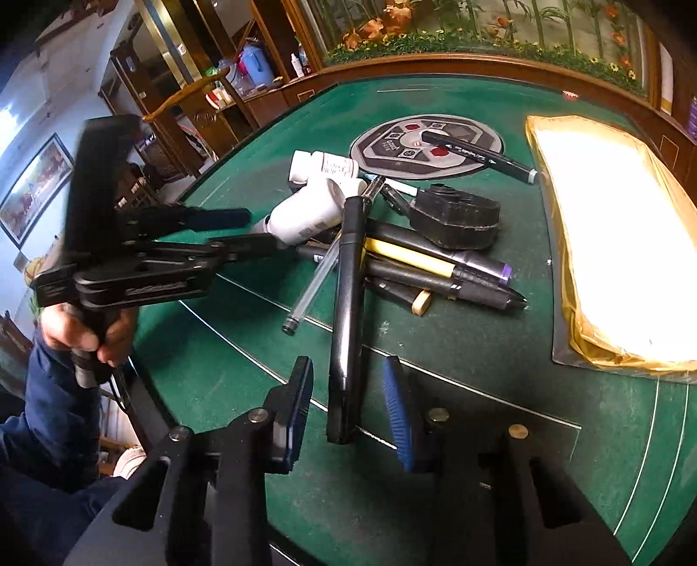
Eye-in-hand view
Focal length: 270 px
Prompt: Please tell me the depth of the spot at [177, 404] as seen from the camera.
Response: ~17.2 cm.

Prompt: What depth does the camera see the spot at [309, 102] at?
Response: ~57.0 cm.

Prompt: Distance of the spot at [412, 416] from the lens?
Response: ~7.8 cm.

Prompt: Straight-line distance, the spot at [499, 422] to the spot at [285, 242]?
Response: ~18.0 cm.

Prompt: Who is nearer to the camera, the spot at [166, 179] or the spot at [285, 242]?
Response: The spot at [285, 242].

